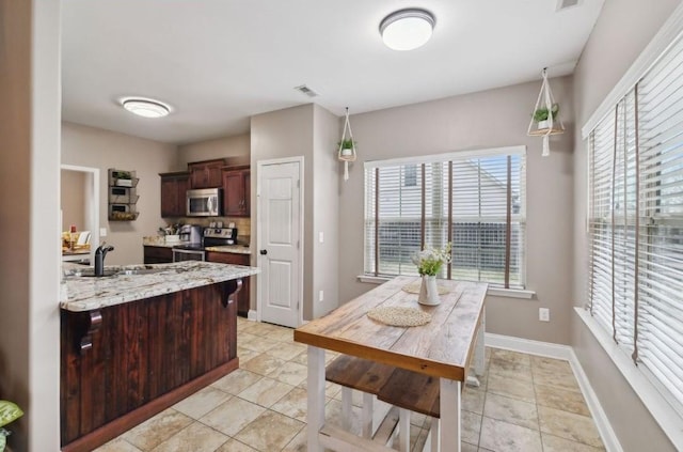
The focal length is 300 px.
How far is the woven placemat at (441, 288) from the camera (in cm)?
237.9
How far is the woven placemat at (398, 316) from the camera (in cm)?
171.3
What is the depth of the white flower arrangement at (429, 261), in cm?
200.2
